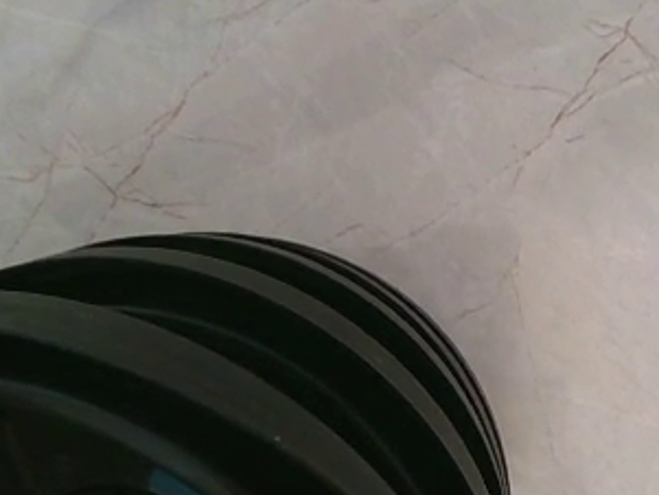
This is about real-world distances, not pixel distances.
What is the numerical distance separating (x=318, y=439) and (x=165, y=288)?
0.087 feet

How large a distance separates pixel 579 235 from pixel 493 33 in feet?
0.132

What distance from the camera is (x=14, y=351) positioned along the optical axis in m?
0.075

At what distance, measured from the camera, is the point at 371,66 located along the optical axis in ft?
0.534

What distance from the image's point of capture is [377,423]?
0.089 metres

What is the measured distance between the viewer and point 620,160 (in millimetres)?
156

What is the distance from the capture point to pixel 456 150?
0.526 ft

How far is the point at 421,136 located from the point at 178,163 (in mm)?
46

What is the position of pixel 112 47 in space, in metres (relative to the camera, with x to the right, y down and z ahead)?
(-0.040, -0.037, 0.169)

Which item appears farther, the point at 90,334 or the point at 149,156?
the point at 149,156

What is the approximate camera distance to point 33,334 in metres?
0.074

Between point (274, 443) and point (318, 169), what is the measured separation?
100mm

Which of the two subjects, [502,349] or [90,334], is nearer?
[90,334]

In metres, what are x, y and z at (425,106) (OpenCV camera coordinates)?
(0.018, -0.026, 0.161)

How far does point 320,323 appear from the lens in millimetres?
90

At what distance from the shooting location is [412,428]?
9.0 cm

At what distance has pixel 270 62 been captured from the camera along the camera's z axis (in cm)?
16.5

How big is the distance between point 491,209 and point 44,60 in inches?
3.45

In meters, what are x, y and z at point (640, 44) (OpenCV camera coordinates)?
(0.057, -0.037, 0.157)

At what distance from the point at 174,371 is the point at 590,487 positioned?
109 mm
